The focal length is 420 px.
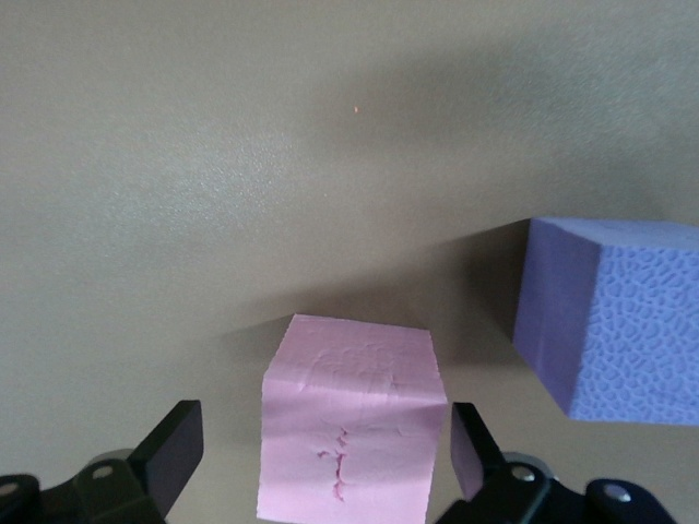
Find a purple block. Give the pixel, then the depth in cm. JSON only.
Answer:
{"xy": [611, 317], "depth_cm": 13.0}

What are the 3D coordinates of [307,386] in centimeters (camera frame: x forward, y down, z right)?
(14.2, 4.0, -1.5)

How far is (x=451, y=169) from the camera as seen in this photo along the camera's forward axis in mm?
178

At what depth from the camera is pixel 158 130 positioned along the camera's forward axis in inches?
7.03

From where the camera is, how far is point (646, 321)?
13.0 cm

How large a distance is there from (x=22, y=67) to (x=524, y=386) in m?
0.263

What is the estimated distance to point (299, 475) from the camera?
0.151 metres

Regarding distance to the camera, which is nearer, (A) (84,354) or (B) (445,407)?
(B) (445,407)

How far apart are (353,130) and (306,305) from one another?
80 millimetres

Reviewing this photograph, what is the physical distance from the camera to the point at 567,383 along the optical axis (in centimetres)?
14.2

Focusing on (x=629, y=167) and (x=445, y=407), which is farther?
(x=629, y=167)

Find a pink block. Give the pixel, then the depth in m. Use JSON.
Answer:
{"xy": [350, 421], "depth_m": 0.145}

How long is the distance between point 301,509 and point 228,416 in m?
0.076

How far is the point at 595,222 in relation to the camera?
0.174 meters

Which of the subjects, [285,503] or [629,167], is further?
[629,167]

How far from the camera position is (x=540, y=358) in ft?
0.541

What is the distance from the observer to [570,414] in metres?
0.140

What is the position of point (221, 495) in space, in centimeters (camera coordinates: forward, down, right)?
(22.9, 12.5, -7.2)

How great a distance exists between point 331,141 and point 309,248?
4.7 centimetres
